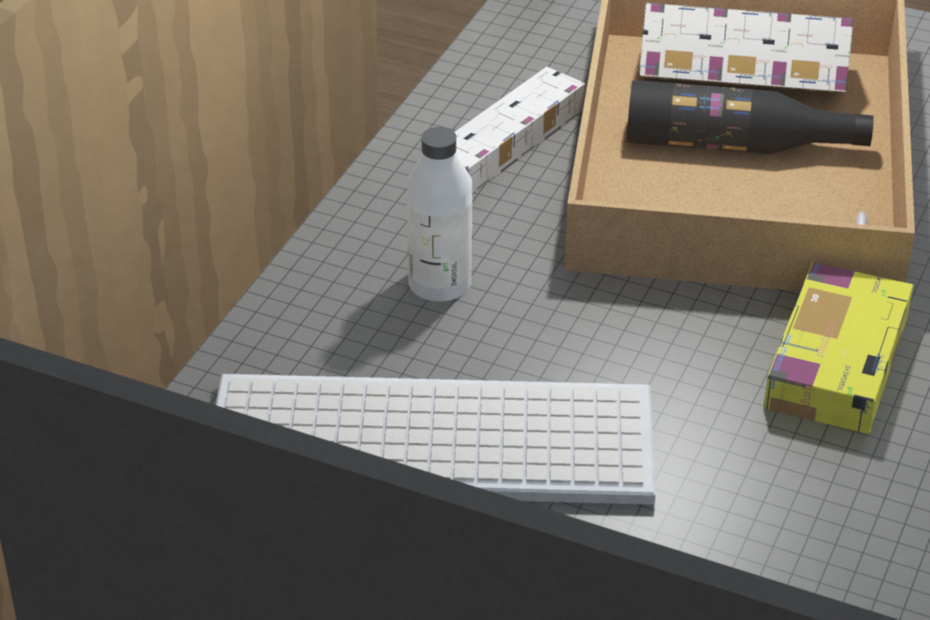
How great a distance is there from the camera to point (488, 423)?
65.89 inches

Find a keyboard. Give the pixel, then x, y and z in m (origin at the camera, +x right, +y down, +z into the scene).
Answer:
(475,430), at (0.009, 0.097, 1.671)

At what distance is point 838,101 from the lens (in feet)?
6.75

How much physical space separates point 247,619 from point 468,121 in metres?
0.70

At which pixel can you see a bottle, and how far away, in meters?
[439,220], 1.762 meters

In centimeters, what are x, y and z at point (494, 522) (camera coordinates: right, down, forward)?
(1.9, 13.6, 131.7)

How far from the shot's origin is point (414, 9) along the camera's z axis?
11.982ft

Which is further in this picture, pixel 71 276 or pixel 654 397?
pixel 71 276

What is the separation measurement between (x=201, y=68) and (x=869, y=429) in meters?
0.82

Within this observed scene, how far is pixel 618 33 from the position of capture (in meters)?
2.15

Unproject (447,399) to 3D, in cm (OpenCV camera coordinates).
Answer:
(-1.5, 7.4, 169.6)

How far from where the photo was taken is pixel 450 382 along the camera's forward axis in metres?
1.72

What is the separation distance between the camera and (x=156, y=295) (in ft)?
7.12

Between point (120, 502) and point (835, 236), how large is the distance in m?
0.68

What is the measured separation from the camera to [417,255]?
179.7 cm

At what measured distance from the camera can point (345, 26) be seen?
244.2 centimetres

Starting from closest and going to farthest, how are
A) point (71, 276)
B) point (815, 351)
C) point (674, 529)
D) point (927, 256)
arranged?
point (674, 529), point (815, 351), point (927, 256), point (71, 276)

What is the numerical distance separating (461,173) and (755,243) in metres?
0.27

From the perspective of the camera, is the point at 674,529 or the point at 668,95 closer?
the point at 674,529
